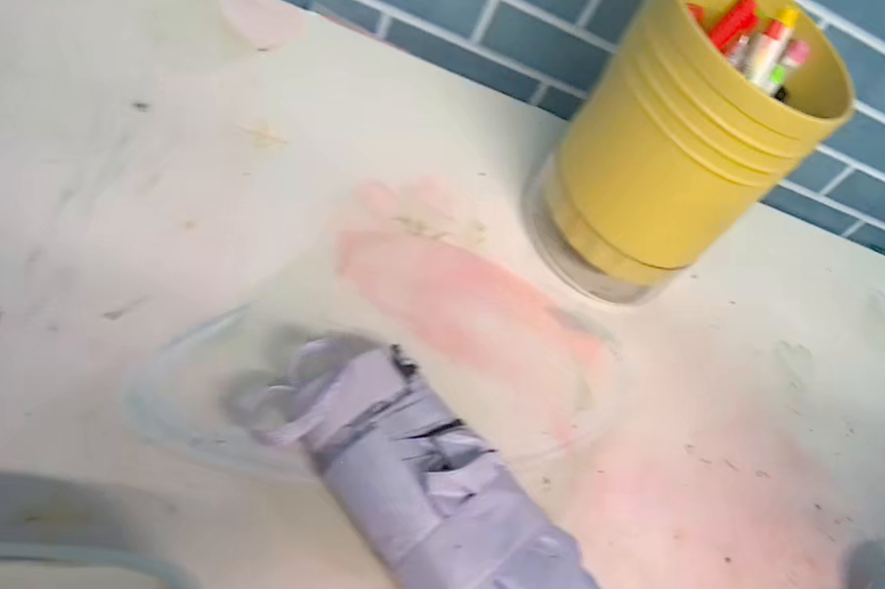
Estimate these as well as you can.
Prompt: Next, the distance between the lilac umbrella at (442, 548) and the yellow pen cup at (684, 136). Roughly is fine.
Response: 9 inches

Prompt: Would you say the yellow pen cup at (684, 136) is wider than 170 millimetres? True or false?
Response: false

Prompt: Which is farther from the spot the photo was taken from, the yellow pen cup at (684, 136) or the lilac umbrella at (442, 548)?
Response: the yellow pen cup

